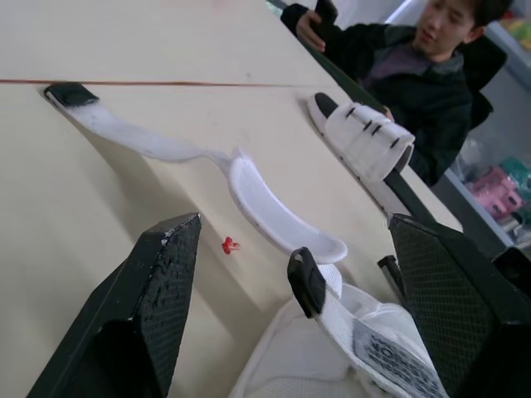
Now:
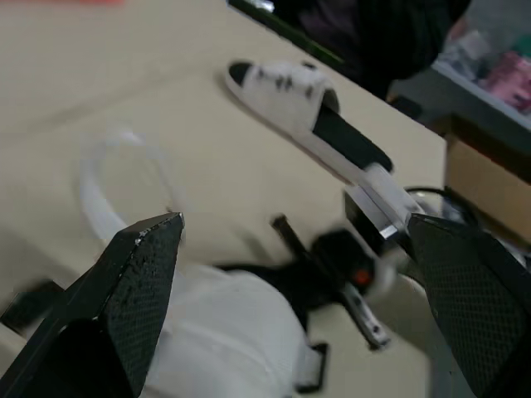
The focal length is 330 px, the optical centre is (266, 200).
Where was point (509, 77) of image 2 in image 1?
[493, 189]
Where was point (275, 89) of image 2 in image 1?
[361, 130]
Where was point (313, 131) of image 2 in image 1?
[384, 179]
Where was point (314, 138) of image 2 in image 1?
[384, 187]
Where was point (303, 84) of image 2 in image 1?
[390, 134]
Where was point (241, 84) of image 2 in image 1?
[327, 116]
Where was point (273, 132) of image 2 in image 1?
[344, 169]
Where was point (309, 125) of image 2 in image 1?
[382, 173]
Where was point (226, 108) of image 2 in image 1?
[308, 132]
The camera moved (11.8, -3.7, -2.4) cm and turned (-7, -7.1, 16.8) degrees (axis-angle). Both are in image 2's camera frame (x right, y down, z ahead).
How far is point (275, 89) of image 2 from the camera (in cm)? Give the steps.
Same point in image 1: (361, 130)
Lens distortion: small
Without the rotation = (361, 130) rotated by (7, 7.1, -16.8) degrees = (378, 50)
Parallax in x = 378 - 275 = 103 px
Pixels from centre = 378 - 266 = 112 px
Depth = (focal length * move right - pixels from centre * move ahead) / parallax = (330 * 11.8 - 112 * (-2.4)) / 103 = (3894 - (-268.8)) / 103 = 4162.8 / 103 = 40.4 cm
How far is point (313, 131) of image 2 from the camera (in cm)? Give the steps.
Same point in image 1: (384, 179)
Lens distortion: small
Without the rotation = (384, 179) rotated by (7, 7.1, -16.8) degrees = (417, 94)
Parallax in x = 417 - 313 = 104 px
Pixels from centre = 417 - 266 = 151 px
Depth = (focal length * move right - pixels from centre * move ahead) / parallax = (330 * 11.8 - 151 * (-2.4)) / 104 = (3894 - (-362.4)) / 104 = 4256.4 / 104 = 40.9 cm
